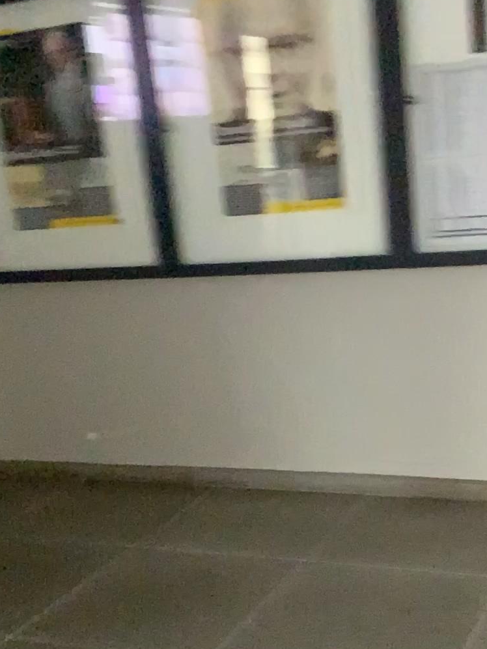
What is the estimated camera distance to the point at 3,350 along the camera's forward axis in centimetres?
463

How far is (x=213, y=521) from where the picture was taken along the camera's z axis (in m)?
3.85

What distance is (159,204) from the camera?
13.5 ft

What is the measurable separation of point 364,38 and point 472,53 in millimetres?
376

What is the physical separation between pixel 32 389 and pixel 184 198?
45.1 inches

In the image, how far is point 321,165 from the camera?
383cm

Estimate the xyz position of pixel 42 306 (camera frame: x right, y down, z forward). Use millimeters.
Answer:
(-851, -71, 4514)

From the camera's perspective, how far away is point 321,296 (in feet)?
13.0

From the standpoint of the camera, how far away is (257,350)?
4.10m

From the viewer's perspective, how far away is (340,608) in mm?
3024

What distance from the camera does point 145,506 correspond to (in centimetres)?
409

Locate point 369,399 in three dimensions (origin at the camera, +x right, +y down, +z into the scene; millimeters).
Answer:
(479, 283, 3921)

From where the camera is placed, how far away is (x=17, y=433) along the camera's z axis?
4.66 meters

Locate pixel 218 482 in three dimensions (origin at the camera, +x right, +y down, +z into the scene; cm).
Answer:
(-10, 64, 420)
